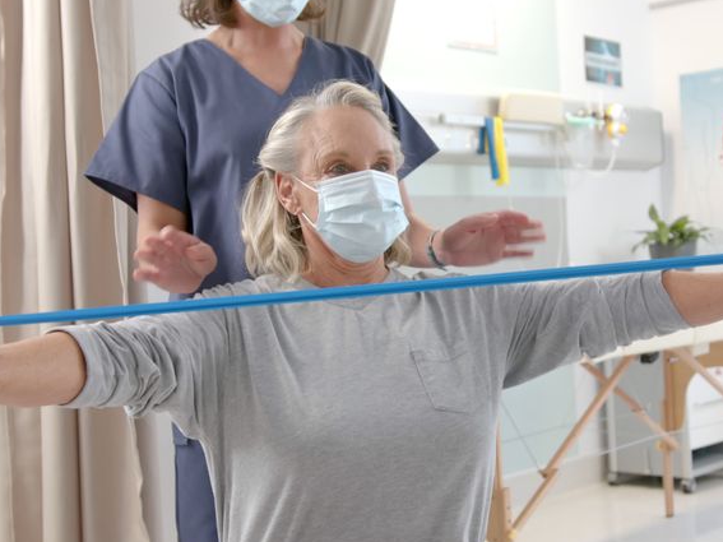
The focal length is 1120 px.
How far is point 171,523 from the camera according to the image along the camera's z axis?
9.76 feet

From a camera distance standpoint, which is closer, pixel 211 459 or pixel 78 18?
pixel 211 459

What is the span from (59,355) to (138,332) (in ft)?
0.46

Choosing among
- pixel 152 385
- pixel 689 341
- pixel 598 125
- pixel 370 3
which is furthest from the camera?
pixel 598 125

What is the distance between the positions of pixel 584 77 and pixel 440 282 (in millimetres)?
3261

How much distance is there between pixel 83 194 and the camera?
2.37 metres

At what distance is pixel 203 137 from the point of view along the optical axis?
1.79m

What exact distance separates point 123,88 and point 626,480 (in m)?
2.82

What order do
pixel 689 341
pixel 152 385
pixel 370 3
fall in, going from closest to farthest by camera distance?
1. pixel 152 385
2. pixel 370 3
3. pixel 689 341

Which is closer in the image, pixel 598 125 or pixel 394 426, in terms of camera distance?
pixel 394 426

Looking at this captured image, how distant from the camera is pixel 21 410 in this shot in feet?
8.06

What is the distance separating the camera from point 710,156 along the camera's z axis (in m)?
4.60

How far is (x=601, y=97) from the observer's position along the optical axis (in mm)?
4462

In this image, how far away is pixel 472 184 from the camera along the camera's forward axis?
379cm

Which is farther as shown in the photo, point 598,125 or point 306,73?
point 598,125

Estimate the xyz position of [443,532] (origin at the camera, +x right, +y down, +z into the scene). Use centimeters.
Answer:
(10, 32, 137)

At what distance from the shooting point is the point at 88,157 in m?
2.39

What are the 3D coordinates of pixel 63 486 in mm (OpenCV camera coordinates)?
(-610, 443, 2365)

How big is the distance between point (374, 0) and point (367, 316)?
5.07 ft

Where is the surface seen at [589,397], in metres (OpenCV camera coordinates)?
(0.89, 0.49, 4.29)

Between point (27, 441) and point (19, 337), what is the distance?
0.73 feet

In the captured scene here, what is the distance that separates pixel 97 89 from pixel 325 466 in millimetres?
1317

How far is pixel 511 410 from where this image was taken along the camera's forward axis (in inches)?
150
